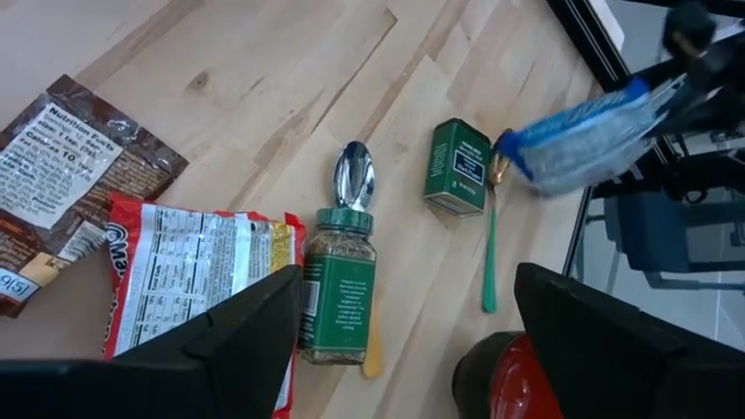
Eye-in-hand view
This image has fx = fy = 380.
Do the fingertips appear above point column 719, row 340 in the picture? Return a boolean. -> true
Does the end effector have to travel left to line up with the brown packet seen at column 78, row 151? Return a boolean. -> true
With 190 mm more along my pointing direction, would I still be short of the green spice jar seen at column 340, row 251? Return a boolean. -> false
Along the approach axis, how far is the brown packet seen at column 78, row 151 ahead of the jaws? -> 11.1 cm
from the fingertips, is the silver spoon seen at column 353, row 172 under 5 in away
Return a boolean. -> false
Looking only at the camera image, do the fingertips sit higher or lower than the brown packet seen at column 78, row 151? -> lower
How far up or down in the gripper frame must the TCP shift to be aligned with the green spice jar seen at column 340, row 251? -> 6.0 cm down
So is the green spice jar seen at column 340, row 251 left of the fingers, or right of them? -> left
